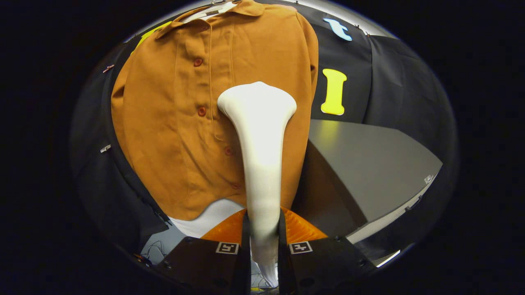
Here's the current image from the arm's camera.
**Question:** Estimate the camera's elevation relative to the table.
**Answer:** roughly 0.086 m

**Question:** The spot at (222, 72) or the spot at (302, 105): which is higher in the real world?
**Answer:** the spot at (222, 72)

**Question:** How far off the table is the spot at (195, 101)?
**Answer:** roughly 0.073 m

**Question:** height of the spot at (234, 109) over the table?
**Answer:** roughly 0.060 m

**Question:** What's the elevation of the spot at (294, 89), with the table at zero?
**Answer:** roughly 0.088 m

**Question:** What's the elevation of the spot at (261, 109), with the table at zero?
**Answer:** roughly 0.060 m

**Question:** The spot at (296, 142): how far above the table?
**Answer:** roughly 0.000 m

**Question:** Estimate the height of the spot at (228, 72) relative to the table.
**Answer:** roughly 0.117 m

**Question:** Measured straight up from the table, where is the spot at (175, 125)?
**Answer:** roughly 0.036 m

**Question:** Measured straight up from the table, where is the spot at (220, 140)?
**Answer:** roughly 0.000 m

